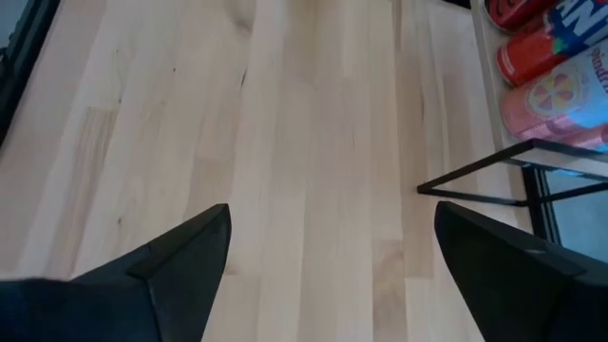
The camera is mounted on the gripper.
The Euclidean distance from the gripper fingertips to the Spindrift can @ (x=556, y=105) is 0.28 m.
